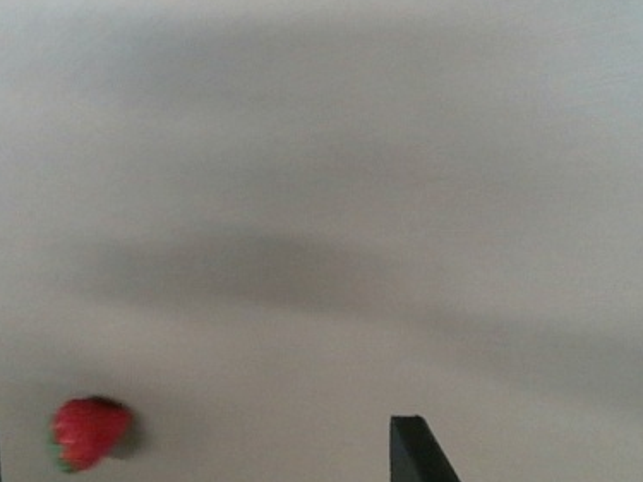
What's the lateral misalignment of the red strawberry relative to the jaws? Answer: Looks like 0.06m left.
How far in front of the tool tip does the red strawberry sit along the gripper's axis, ignoring sideways offset? Answer: 0.13m in the pointing direction.
